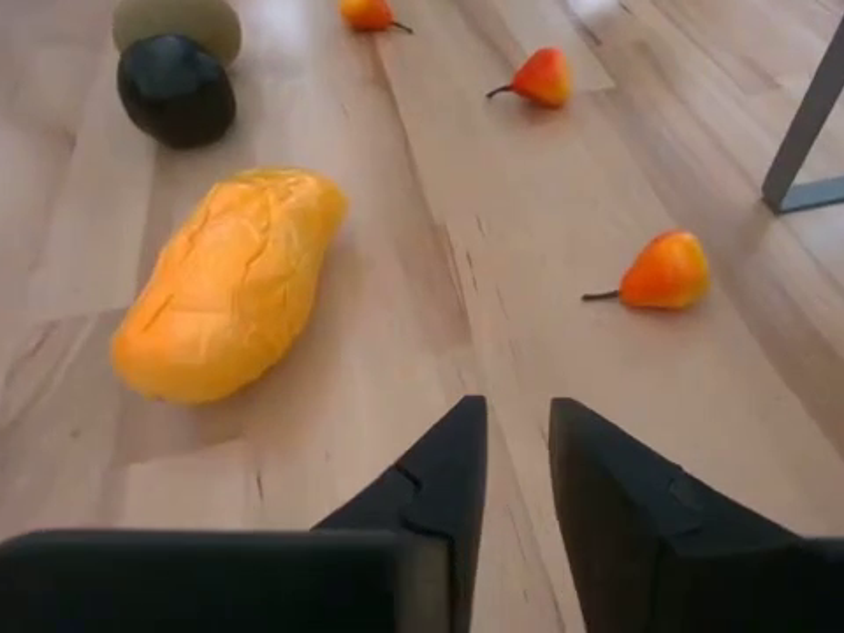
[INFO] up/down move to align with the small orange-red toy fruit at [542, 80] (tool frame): Up 7 centimeters.
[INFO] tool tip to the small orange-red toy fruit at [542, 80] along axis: 25 centimeters.
